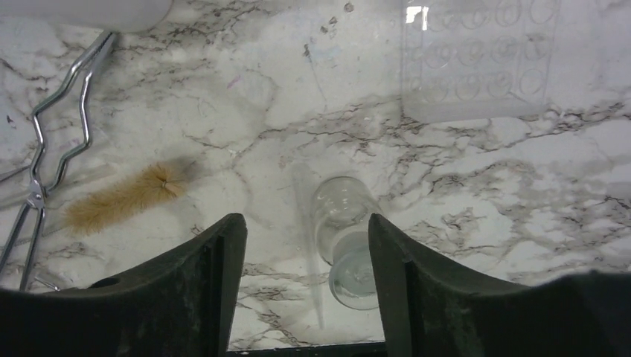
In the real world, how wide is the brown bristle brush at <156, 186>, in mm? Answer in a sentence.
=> From the image, the width of the brown bristle brush at <156, 186> is estimated at 26 mm.
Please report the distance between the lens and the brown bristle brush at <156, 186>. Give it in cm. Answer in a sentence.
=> The distance between the lens and the brown bristle brush at <156, 186> is 23 cm.
